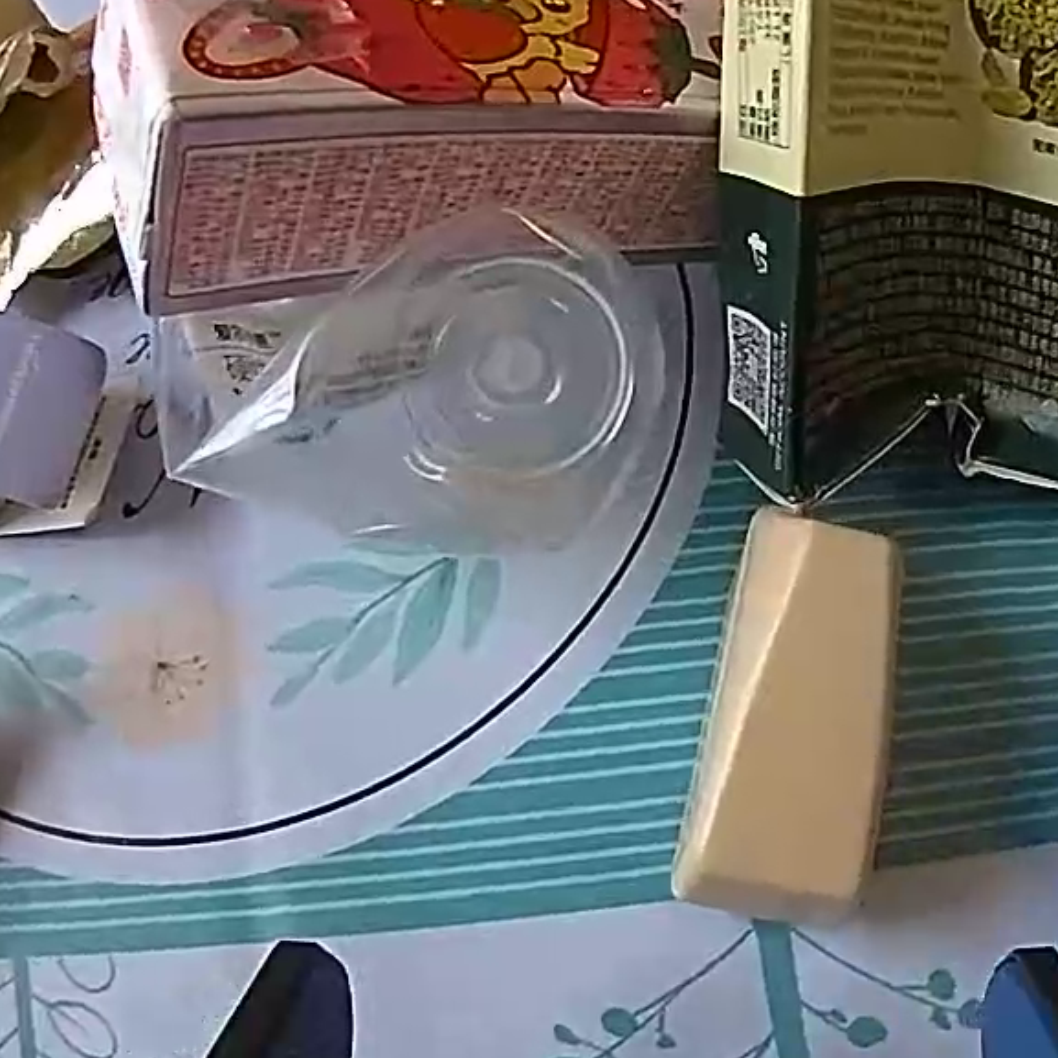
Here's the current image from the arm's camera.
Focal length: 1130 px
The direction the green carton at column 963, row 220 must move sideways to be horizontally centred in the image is left.
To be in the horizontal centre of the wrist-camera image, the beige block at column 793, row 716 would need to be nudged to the left.
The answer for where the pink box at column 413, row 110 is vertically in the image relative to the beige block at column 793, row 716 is up.
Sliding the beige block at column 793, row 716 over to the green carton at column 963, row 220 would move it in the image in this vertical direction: up.
